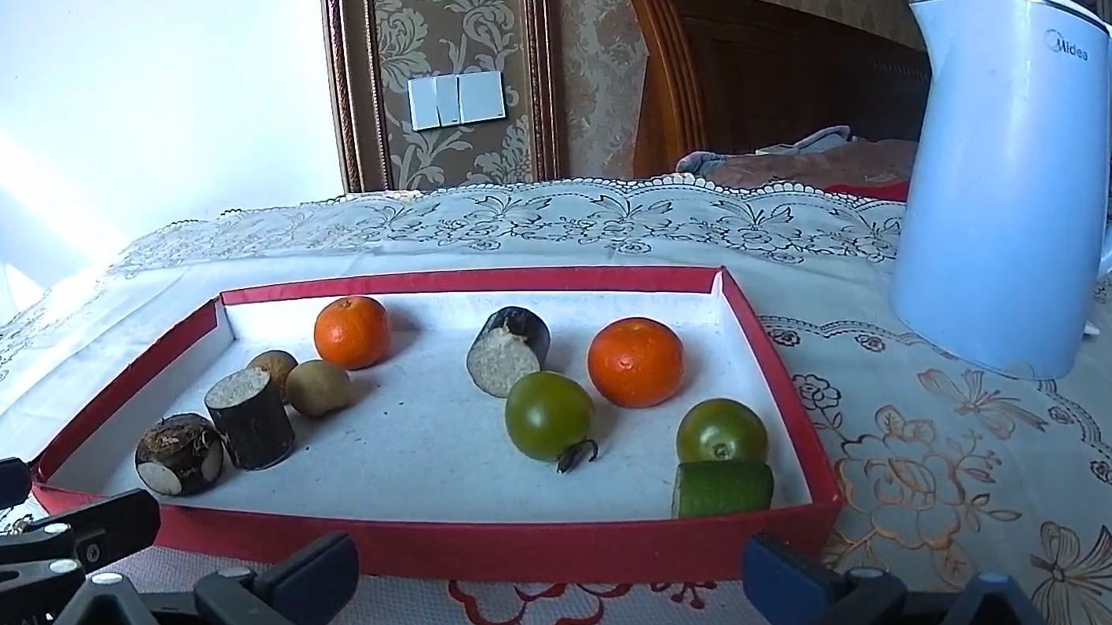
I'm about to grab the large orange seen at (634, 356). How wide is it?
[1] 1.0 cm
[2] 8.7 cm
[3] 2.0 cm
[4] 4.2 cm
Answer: 4
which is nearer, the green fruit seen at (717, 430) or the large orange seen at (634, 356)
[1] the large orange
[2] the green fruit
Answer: 2
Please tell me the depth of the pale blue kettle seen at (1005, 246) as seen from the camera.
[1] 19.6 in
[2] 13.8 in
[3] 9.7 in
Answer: 3
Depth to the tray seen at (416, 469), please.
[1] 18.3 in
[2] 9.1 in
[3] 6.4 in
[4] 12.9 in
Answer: 2
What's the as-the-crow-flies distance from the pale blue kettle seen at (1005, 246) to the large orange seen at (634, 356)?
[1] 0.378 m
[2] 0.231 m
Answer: 2
